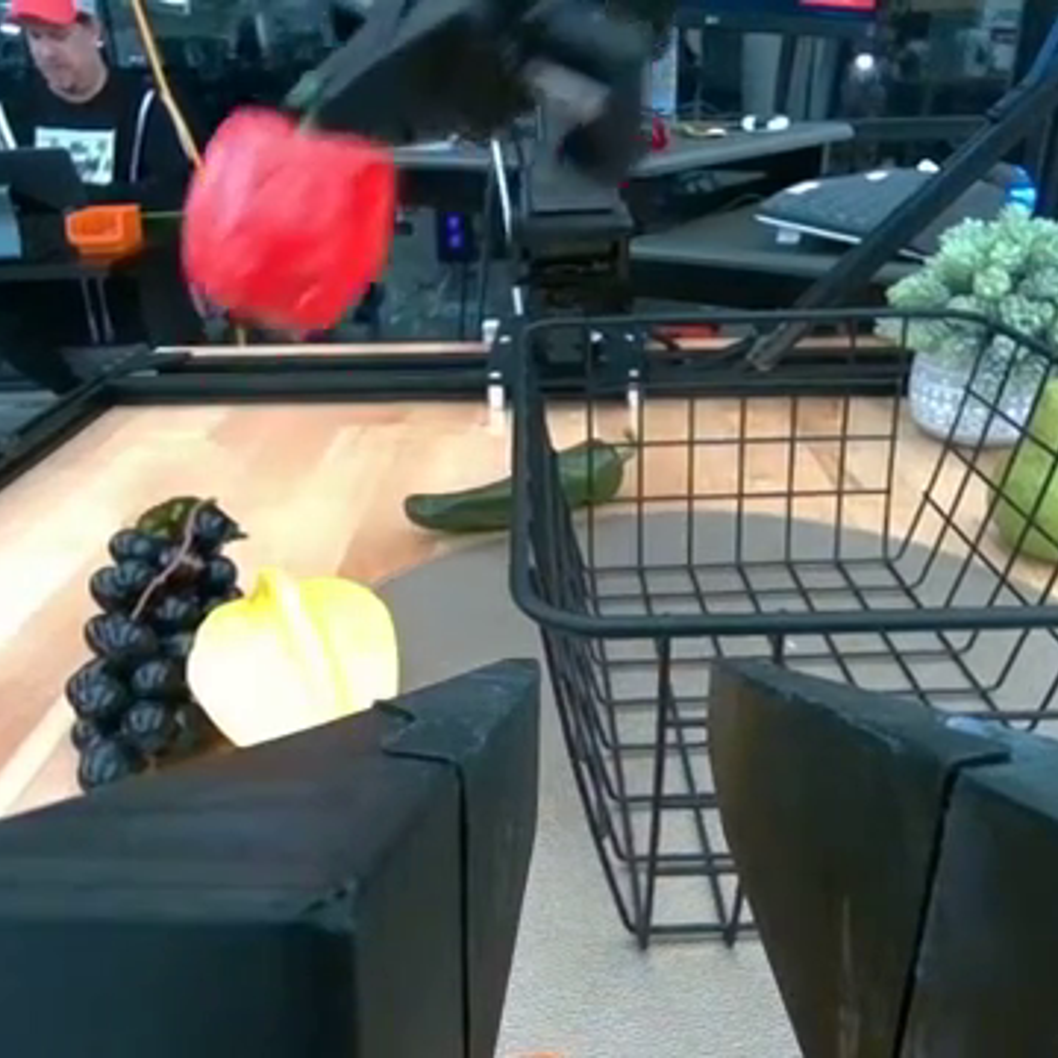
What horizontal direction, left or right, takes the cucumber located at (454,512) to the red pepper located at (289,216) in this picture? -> left
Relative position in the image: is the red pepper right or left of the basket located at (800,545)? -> left
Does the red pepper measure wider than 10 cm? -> no
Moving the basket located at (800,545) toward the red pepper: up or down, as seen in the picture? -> up
